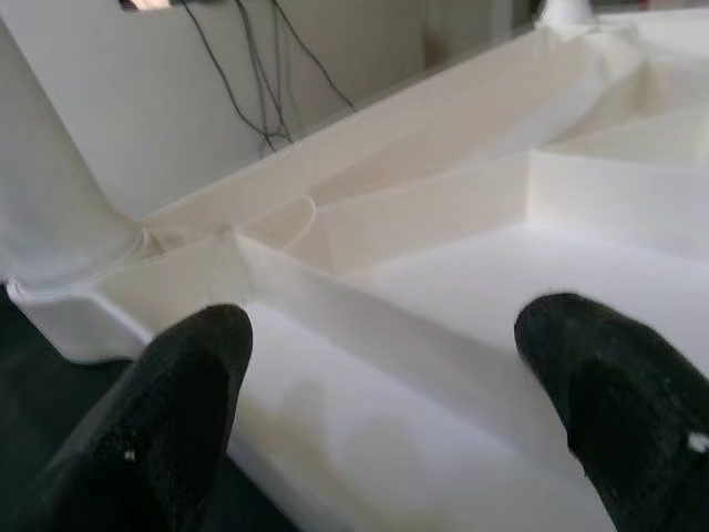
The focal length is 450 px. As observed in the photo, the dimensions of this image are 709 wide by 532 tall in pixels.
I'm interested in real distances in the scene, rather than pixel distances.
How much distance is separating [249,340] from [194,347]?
0.032 metres

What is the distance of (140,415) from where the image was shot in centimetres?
6.3

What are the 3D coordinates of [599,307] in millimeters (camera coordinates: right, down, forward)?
(45, 8, 83)

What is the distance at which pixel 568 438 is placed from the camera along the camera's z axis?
3.25 inches

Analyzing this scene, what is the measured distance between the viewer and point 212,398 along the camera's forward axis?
0.258ft

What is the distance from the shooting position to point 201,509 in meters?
0.069

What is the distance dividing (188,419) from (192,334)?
1.5 cm

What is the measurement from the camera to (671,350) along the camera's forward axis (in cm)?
6.8

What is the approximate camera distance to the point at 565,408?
0.082 m

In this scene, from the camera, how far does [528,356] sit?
94 mm

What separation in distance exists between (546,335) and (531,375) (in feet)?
0.057

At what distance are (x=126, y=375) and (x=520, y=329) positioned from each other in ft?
0.245

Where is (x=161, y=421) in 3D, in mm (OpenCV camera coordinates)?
(-31, 25, 71)

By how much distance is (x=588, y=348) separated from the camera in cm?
7.7

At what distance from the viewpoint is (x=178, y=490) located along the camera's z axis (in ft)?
0.251

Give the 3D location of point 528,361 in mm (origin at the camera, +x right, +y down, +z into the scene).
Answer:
(37, 21, 96)

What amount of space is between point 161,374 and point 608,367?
70 mm
